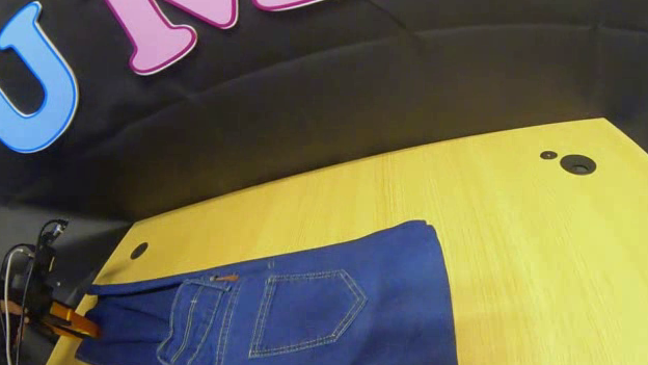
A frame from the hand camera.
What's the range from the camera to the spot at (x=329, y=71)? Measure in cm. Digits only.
45.1
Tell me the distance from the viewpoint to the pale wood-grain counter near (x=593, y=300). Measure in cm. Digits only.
22.9
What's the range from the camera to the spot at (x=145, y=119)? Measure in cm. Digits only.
50.4
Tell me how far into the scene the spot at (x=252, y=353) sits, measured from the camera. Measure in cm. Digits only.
30.5
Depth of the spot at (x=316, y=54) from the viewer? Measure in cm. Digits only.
43.3
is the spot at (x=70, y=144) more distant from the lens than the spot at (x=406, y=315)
yes
